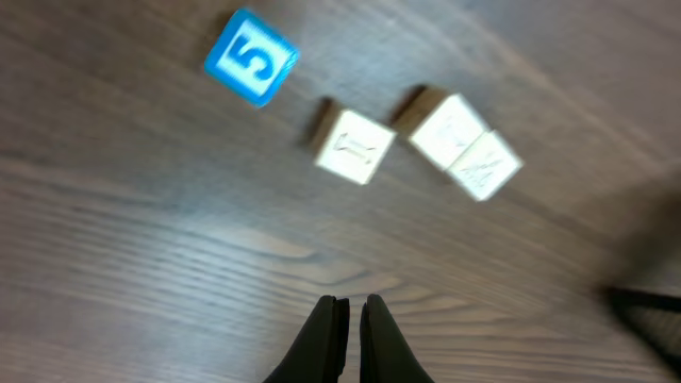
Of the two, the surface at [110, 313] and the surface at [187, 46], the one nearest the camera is the surface at [187, 46].
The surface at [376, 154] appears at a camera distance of 17.1 centimetres.
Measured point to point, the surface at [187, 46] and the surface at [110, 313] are 16.7 centimetres apart.
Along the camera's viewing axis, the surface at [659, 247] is 28.0 centimetres out.
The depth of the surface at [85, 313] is 20.8 centimetres.
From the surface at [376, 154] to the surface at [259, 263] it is 10.4 centimetres.
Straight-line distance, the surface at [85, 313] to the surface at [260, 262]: 10.9 centimetres.
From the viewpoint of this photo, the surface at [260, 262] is 21.6 centimetres away.
